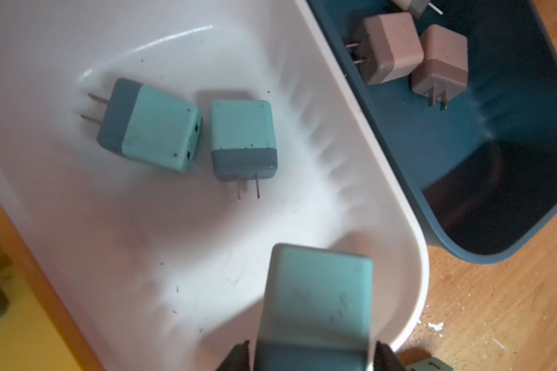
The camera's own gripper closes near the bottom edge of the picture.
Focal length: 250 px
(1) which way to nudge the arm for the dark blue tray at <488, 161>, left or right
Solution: right
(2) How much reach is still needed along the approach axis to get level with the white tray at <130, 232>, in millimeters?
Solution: 78 millimeters
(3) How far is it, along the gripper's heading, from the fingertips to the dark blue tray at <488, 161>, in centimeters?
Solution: 17.8 centimeters
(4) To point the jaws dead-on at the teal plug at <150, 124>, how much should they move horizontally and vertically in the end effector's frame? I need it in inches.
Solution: left: 3.7 inches, up: 2.6 inches
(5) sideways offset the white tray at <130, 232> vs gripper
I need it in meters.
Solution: left: 0.116 meters
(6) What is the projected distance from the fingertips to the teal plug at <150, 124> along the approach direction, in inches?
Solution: 3.6 inches
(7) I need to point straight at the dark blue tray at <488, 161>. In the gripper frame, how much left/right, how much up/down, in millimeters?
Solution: right: 176 millimeters, up: 22 millimeters
